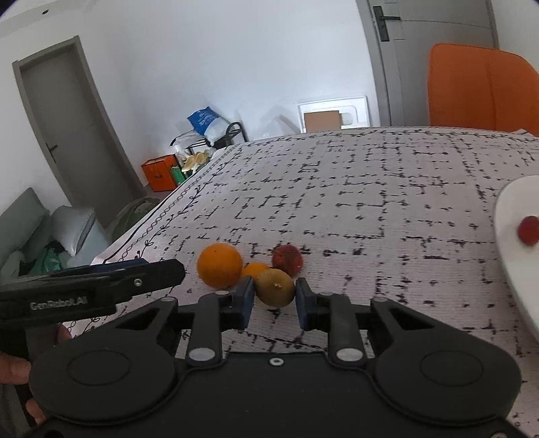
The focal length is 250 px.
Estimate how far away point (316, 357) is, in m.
0.057
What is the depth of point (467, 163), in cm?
24.4
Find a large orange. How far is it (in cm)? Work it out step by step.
Pixel: (219, 265)
Opposite edges: (212, 287), (227, 244)
Size in the image = √((227 - 212)² + (287 - 244)²) = 46 px
True size ≈ 3.8 cm
Distance from the camera = focal length · true size / size in the image = 250 · 3.8 / 46 = 20.7 cm
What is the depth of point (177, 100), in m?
1.866
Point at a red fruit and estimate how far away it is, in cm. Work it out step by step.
Pixel: (287, 259)
Opposite edges: (273, 251), (302, 266)
Size in the image = √((302 - 273)² + (266 - 251)²) = 33 px
True size ≈ 2.5 cm
Distance from the camera = focal length · true size / size in the image = 250 · 2.5 / 33 = 18.9 cm
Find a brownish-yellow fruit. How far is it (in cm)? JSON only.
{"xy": [274, 285], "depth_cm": 12.5}
